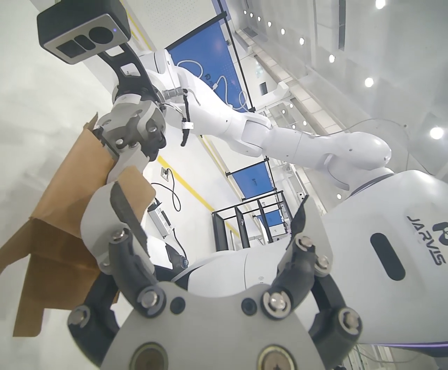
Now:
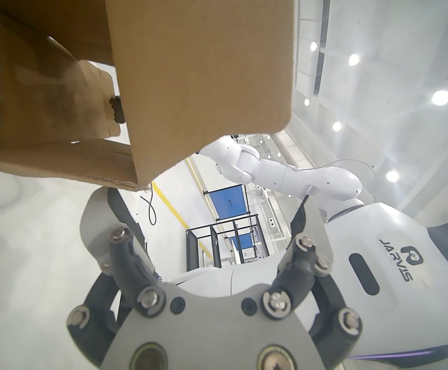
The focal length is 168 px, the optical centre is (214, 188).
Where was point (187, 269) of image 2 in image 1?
[216, 249]
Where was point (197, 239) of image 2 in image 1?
[224, 220]
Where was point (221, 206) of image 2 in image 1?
[246, 185]
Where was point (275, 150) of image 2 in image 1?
[300, 118]
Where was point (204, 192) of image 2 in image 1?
[227, 174]
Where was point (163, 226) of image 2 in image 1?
[188, 211]
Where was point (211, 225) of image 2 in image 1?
[236, 206]
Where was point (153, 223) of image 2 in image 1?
[178, 210]
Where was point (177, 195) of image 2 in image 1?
[200, 179]
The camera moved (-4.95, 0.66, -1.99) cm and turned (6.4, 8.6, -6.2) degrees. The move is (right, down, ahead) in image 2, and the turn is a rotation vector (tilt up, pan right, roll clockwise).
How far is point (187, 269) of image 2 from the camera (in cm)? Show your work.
Same point in image 1: (216, 249)
Lens distortion: small
Without the rotation = (216, 249) rotated by (-6.4, -8.6, 6.2) degrees = (182, 271)
Shift in x = 182 - 187 = -5 px, too small to triangulate
Estimated depth ≈ 219.6 cm
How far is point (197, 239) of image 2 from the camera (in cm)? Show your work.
Same point in image 1: (224, 220)
Lens distortion: small
Without the rotation = (224, 220) rotated by (-6.4, -8.6, 6.2) degrees = (194, 240)
Shift in x = 194 - 197 = -3 px, too small to triangulate
Estimated depth ≈ 275.5 cm
